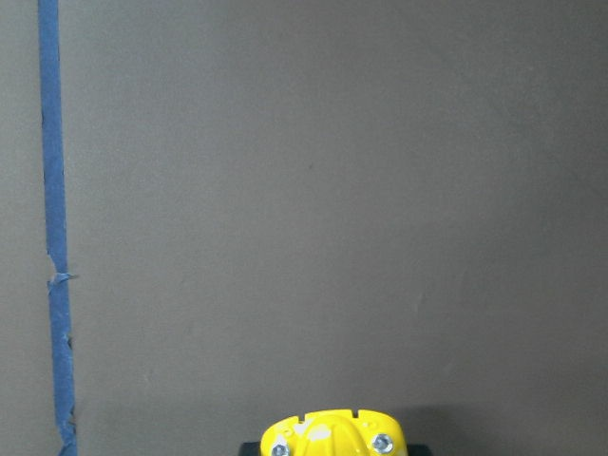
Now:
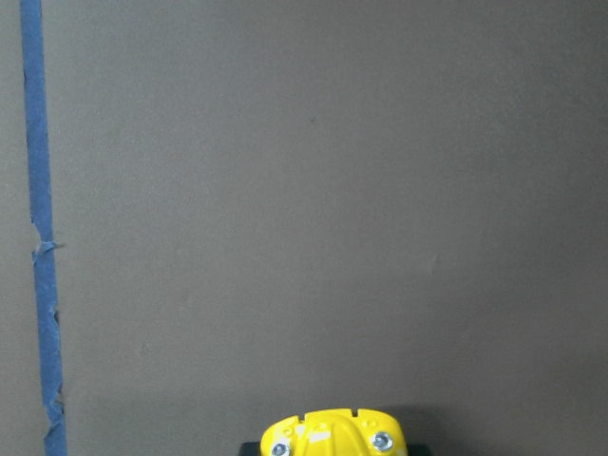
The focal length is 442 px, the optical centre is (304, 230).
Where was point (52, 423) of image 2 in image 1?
[65, 442]
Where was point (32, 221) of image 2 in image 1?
[48, 253]
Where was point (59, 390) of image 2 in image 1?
[71, 412]
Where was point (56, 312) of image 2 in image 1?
[69, 338]
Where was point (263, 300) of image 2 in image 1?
[263, 331]
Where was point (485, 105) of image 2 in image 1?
[470, 156]
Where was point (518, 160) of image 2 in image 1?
[498, 207]
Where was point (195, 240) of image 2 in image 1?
[201, 274]
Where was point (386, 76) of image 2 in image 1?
[379, 127]
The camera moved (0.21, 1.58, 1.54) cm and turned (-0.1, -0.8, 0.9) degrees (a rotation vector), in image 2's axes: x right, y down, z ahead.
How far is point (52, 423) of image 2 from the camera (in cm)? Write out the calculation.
Match in image 1: (65, 442)
Lens distortion: small
Without the rotation = (65, 442) rotated by (0.1, 0.8, -0.9) degrees = (76, 443)
Disparity in x = 76 - 52 = 24 px
Pixels from centre = 76 - 304 = -228 px
Depth = (focal length × move right - pixels from centre × move ahead) / disparity = (442 × 0.21 - (-228) × 1.54) / 24 = (92.82 - (-351.12)) / 24 = 443.94 / 24 = 18.5 cm
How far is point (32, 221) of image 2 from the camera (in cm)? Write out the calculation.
Match in image 1: (48, 253)
Lens distortion: small
Without the rotation = (48, 253) rotated by (0.1, 0.8, -0.9) degrees = (57, 256)
Disparity in y = 256 - 221 = 35 px
Pixels from centre = 256 - 230 = 26 px
Depth = (focal length × move down - pixels from centre × move ahead) / disparity = (442 × 1.58 - 26 × 1.54) / 35 = (698.36 - 40.04) / 35 = 658.32 / 35 = 18.8 cm
